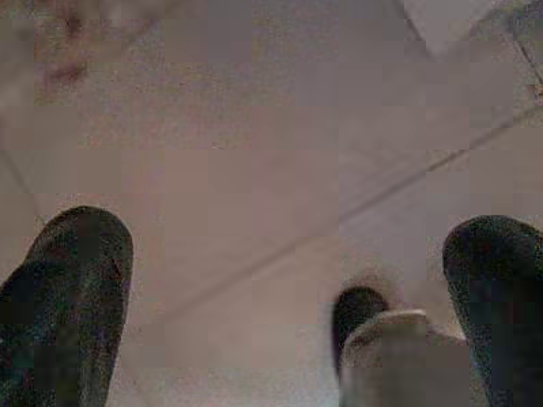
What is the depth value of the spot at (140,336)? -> 641 millimeters.
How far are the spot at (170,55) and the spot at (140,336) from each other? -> 330 millimeters.
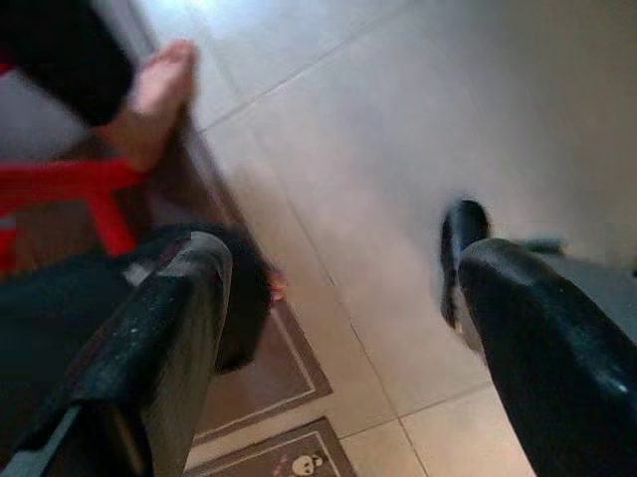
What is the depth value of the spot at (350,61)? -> 588 millimeters.
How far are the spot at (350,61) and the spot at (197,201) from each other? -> 314 millimeters.
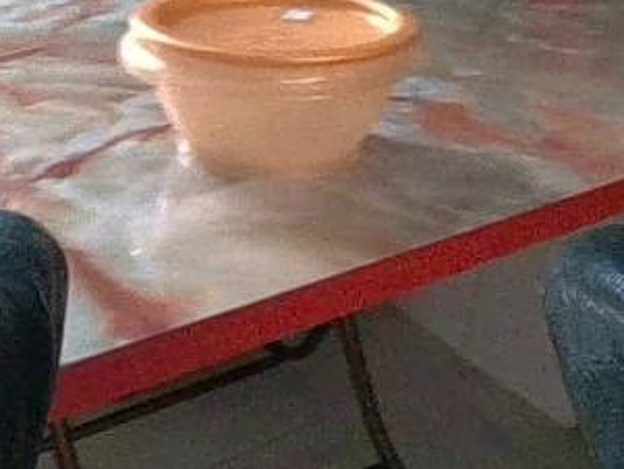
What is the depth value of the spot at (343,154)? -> 367 millimeters.
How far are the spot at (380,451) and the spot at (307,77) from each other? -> 801 millimeters.
